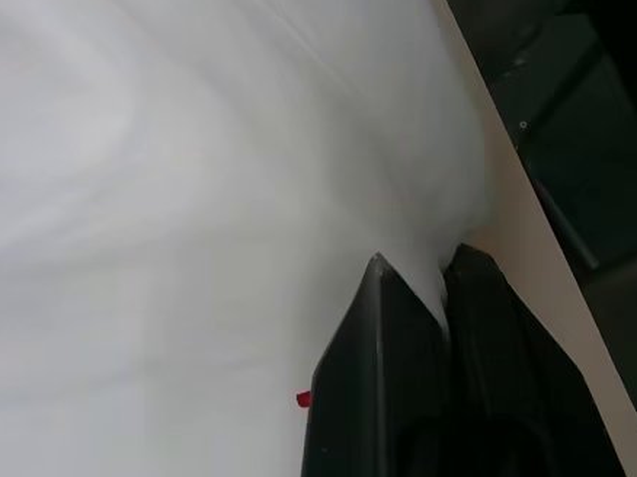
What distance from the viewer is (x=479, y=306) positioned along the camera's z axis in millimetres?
72

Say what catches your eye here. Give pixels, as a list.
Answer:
- cloth (165, 166)

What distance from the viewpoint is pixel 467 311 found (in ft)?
0.236

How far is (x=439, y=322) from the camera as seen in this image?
74mm

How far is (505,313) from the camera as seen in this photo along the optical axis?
0.071 m

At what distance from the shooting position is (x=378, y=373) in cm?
6.4

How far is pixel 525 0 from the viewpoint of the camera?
0.329 m

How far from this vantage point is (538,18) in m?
0.352

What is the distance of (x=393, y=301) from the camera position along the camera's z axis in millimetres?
74
